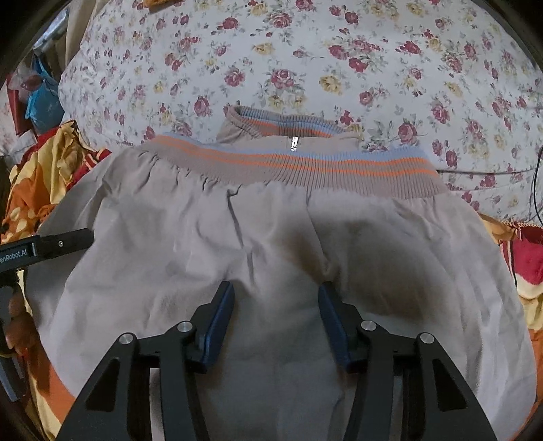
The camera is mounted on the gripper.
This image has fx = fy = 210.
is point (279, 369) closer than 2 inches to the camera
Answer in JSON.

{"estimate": false}

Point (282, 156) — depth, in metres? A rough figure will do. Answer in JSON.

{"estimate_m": 0.18}

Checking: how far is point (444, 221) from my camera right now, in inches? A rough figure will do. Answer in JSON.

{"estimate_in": 5}

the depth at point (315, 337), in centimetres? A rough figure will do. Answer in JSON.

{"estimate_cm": 10}

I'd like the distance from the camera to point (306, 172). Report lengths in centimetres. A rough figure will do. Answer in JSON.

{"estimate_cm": 17}

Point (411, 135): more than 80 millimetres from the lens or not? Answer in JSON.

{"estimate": true}

